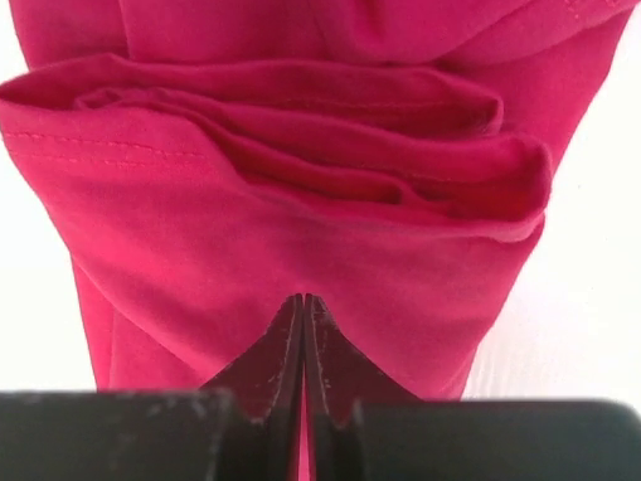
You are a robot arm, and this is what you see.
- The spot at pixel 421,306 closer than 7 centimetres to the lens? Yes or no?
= No
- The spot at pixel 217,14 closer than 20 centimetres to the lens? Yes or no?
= Yes
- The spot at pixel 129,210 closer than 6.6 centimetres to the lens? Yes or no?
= No
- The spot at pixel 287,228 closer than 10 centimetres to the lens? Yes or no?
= No
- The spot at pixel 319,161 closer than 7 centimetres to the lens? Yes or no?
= No
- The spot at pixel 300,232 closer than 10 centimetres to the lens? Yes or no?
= No
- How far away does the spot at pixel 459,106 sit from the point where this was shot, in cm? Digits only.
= 13.4
